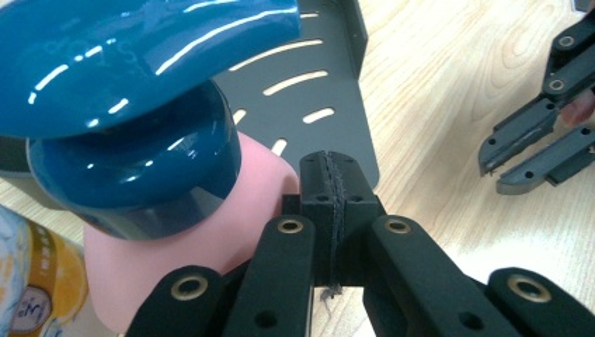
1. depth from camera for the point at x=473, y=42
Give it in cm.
27.8 cm
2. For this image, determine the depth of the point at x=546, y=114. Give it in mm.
135 mm
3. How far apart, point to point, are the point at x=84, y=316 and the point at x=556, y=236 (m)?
0.253 m
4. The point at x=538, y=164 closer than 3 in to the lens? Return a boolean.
false
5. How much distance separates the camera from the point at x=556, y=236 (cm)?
18.3 cm
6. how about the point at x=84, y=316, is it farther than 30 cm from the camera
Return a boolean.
false
